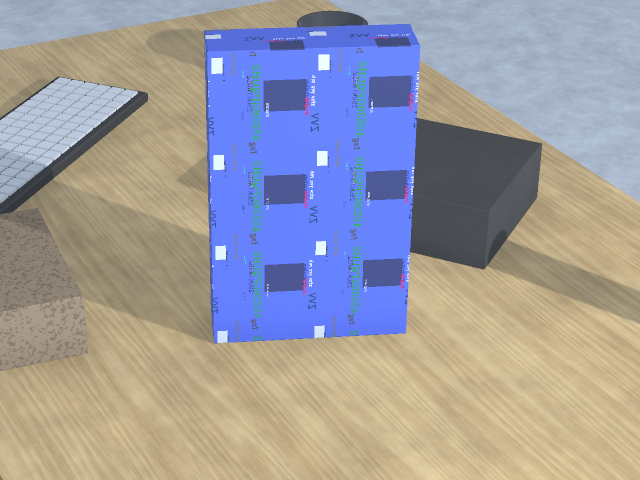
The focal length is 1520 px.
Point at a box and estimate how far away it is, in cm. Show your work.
Pixel: (310, 179)
Edges: (311, 27), (319, 337)
Apparent size = sqrt((319 - 311)**2 + (337 - 27)**2) = 310 px
Actual size ~ 30.1 cm
Distance = focal length * actual size / apparent size = 1520 * 30.1 / 310 = 147.6 cm
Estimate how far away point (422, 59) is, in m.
4.070
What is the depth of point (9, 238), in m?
1.482
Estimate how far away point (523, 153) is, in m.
1.650
